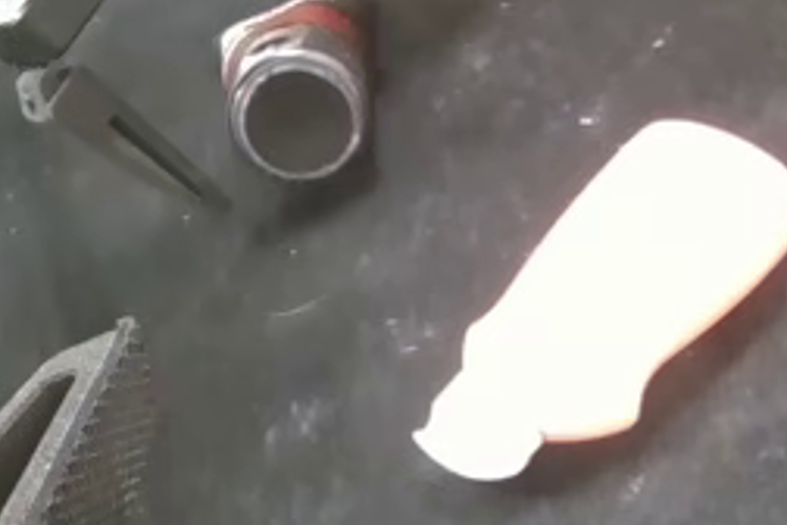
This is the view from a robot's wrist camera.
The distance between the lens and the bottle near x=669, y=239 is 27 cm.
